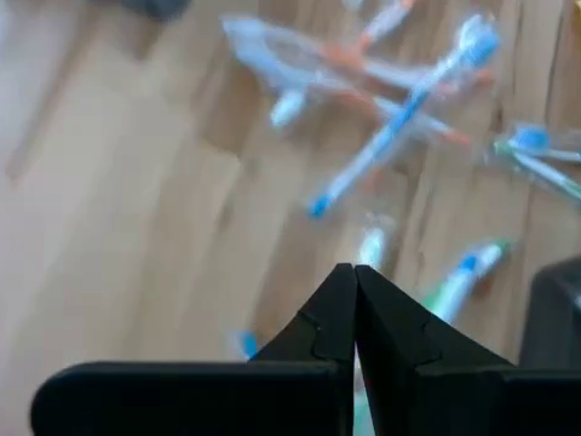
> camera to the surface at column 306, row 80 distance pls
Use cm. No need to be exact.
29 cm
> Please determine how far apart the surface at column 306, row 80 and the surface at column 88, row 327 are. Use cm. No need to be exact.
22 cm
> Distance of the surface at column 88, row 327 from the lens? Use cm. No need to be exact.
25 cm
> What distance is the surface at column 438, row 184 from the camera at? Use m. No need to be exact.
0.30 m
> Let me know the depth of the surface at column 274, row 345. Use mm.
65 mm
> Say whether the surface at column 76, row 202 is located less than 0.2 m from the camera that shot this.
no
